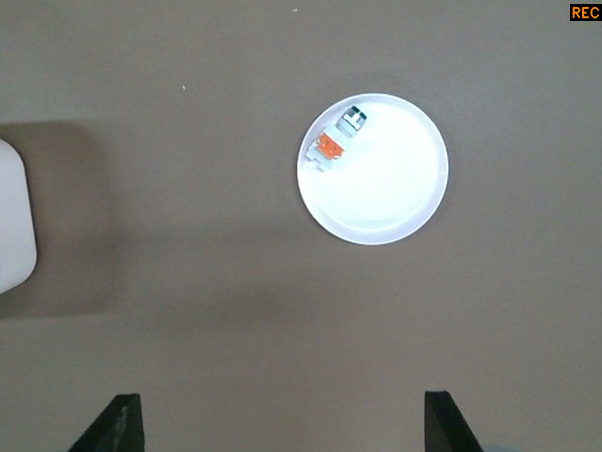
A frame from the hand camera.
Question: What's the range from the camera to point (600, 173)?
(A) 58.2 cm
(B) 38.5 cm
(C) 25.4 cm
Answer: A

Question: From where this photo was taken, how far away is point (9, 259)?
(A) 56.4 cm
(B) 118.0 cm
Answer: A

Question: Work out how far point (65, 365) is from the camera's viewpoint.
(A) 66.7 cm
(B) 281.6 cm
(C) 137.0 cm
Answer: A

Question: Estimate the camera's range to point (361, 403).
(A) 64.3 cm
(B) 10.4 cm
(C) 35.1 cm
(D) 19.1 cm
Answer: A

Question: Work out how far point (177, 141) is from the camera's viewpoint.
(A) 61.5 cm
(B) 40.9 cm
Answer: A

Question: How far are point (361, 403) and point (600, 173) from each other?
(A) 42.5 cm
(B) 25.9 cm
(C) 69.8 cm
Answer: A

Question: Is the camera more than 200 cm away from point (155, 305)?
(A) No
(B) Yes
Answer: A

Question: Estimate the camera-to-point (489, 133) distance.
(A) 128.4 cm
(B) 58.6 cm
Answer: B

